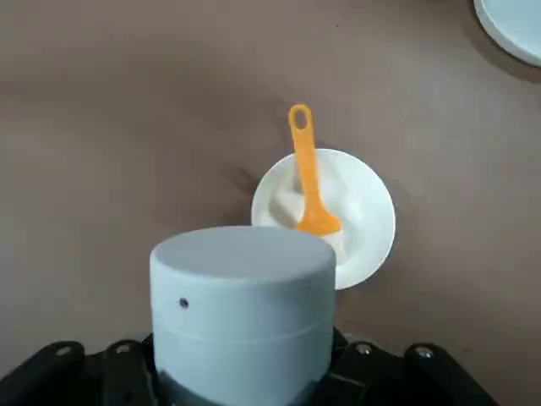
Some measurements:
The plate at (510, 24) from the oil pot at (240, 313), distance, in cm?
approximately 48.3 centimetres
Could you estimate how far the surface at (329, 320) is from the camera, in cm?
approximately 9.8 centimetres
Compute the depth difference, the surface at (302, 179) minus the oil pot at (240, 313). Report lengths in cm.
approximately 20.3 centimetres
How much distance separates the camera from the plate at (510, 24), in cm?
approximately 38.3 centimetres
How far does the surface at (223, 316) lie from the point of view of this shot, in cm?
approximately 7.9 centimetres
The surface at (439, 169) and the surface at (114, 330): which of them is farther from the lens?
the surface at (439, 169)
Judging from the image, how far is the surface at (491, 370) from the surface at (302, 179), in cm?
approximately 23.9 centimetres
